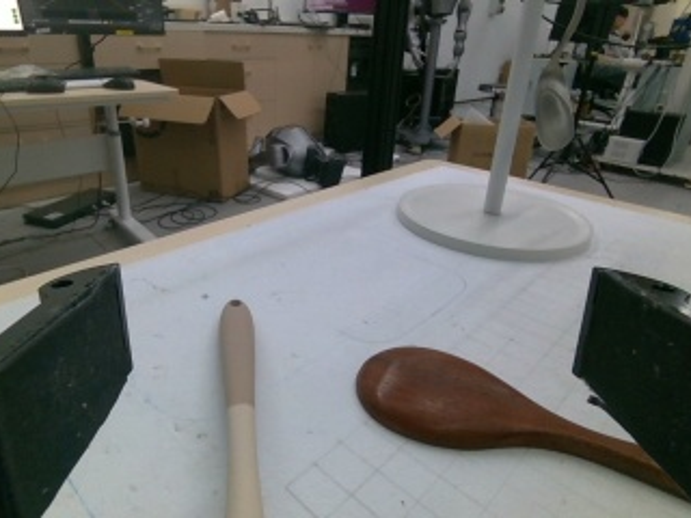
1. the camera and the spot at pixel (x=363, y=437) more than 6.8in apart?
Yes.
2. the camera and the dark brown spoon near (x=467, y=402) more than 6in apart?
Yes.
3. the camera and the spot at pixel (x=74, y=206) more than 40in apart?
Yes.
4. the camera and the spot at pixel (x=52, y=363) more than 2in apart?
Yes.
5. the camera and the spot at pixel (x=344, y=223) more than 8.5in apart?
Yes.
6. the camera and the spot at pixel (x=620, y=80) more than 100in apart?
Yes.
